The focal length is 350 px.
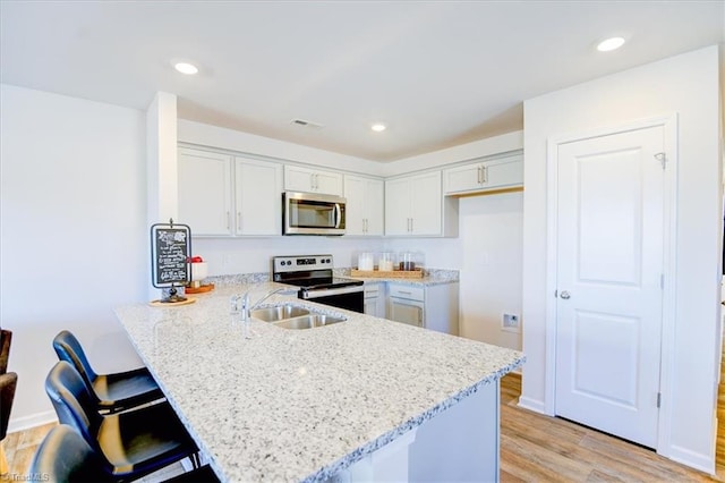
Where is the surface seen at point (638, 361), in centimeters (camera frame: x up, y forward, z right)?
(-75, 218, 172)

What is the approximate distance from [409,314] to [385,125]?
195 cm

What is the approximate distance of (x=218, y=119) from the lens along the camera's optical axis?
301 centimetres

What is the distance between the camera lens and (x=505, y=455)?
2.12 m

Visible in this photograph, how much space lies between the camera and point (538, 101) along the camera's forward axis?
8.43 feet

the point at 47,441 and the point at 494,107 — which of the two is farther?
the point at 494,107

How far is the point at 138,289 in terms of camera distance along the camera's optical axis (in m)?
2.83

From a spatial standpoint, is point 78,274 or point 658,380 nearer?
point 658,380

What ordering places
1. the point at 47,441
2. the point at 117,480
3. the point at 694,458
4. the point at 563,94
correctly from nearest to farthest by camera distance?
1. the point at 47,441
2. the point at 117,480
3. the point at 694,458
4. the point at 563,94

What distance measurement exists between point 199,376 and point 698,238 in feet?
8.48

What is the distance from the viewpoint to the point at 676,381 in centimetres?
203

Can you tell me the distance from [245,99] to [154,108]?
672 mm

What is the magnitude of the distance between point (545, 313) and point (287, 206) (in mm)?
2453

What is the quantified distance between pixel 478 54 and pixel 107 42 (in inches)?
79.7

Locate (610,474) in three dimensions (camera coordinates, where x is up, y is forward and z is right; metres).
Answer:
(-1.28, 1.92, 1.36)

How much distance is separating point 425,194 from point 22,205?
11.5 feet

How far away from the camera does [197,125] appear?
309 centimetres

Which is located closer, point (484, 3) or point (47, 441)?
point (47, 441)

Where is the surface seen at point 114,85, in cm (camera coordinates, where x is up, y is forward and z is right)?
(106, 237, -168)

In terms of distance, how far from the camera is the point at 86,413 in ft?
4.01

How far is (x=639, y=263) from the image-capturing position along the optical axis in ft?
7.09

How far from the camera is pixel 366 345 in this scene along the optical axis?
1.43 metres

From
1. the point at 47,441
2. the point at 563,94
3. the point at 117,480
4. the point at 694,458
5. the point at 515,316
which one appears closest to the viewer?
the point at 47,441
